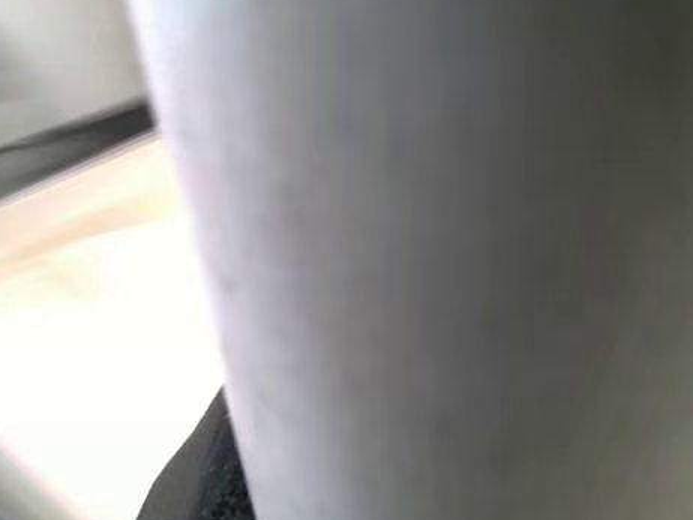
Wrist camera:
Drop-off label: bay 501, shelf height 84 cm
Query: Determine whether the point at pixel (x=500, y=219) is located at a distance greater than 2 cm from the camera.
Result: yes
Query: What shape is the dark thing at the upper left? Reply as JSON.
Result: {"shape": "slanted band"}
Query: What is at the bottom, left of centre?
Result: It is a dark, speckled shape with a slanted edge, partly hidden and hard to identify.
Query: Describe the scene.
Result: A blurry grey surface, very close to the camera, fills most of the view. To its left is an overexposed white and cream area with a dark band above it. A dark, speckled shape shows near the bottom.
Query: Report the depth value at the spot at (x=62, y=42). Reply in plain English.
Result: The spot at (x=62, y=42) lies at roughly 88.2 cm from the camera.
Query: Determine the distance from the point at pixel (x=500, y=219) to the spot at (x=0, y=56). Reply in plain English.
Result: Between the point at pixel (x=500, y=219) and the spot at (x=0, y=56), the distance is 100.6 cm.
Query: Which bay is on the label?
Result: Bay 501
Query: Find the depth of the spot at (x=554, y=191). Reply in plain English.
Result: The spot at (x=554, y=191) appears at a camera distance of 4.2 cm.
